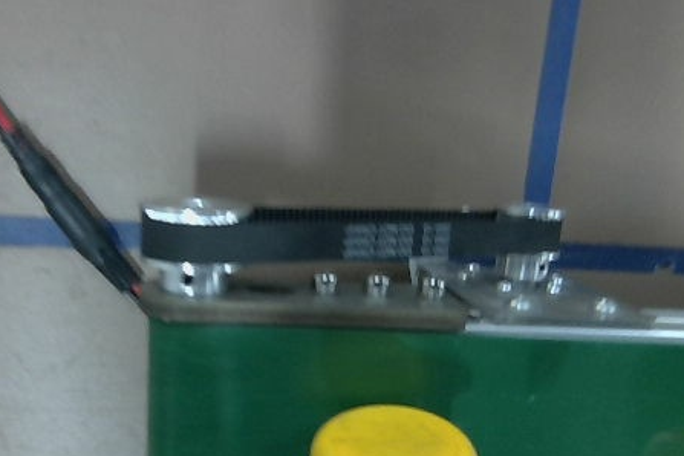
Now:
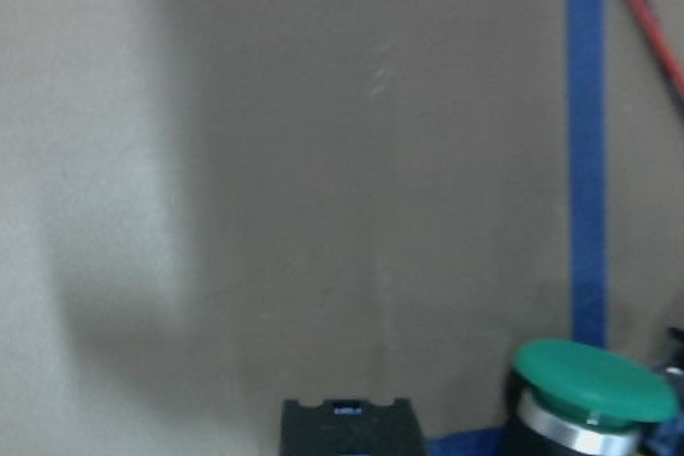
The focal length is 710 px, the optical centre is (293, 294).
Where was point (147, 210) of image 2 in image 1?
out of view
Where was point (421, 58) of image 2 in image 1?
out of view
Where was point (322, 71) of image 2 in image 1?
out of view
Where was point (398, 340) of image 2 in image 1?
out of view
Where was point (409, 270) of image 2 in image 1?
out of view
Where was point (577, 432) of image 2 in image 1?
out of view
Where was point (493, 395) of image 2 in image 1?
out of view
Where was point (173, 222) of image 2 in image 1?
out of view
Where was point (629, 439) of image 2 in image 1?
out of view
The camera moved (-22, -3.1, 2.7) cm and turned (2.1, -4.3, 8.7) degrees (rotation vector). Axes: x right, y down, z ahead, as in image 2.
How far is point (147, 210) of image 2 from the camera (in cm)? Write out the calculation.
Match in image 1: out of view, so can't triangulate
Depth ~ 17.6 cm
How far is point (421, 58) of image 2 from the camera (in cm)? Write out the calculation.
Match in image 1: out of view, so can't triangulate
Depth ~ 17.4 cm
